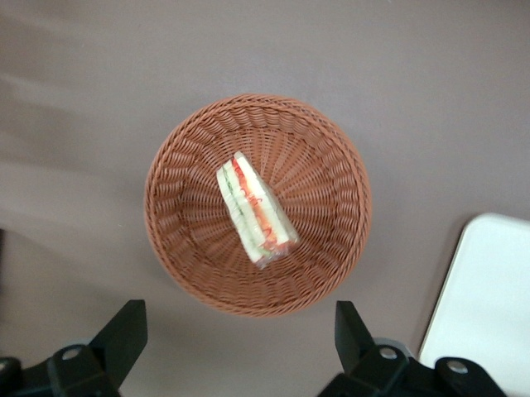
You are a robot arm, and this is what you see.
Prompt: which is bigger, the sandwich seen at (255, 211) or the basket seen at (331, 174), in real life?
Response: The basket.

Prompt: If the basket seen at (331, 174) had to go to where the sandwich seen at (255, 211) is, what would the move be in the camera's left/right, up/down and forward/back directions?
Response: Left by 10.2 cm, down by 4.9 cm, back by 7.4 cm.

